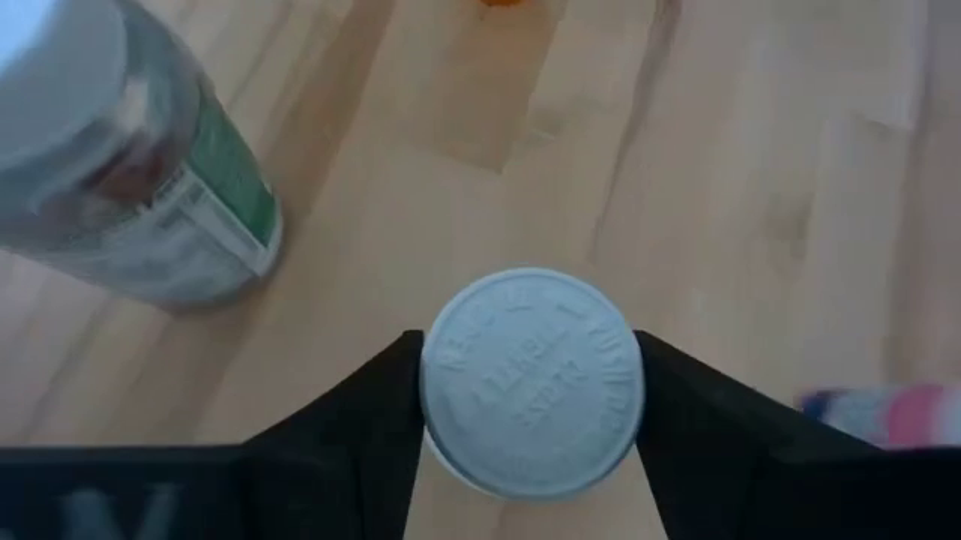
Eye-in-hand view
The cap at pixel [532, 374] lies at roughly 3.6 inches from the camera.
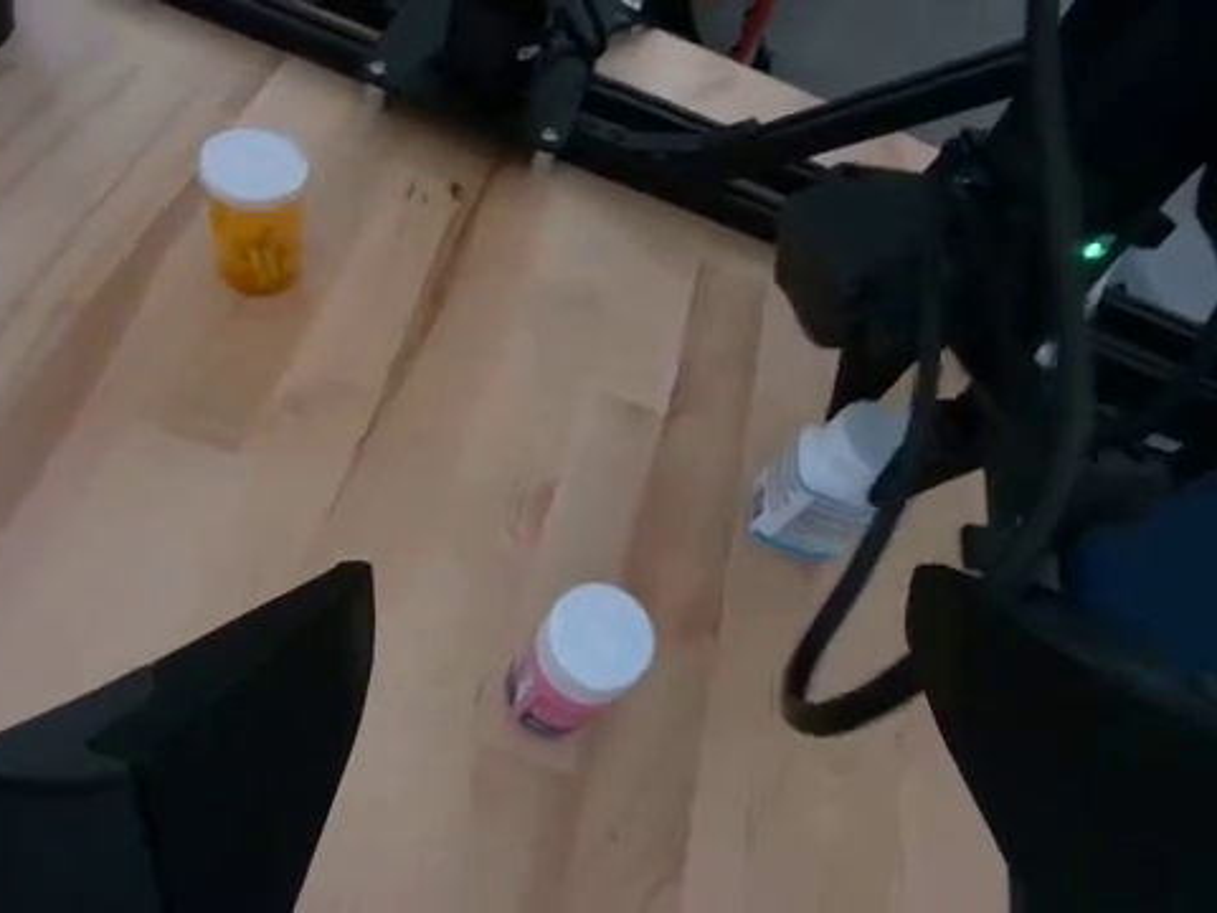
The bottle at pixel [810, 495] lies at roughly 14.7 inches from the camera.
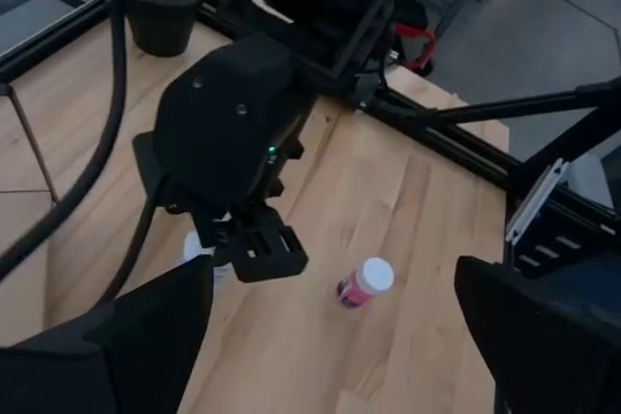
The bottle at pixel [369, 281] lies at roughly 15.8 inches from the camera.
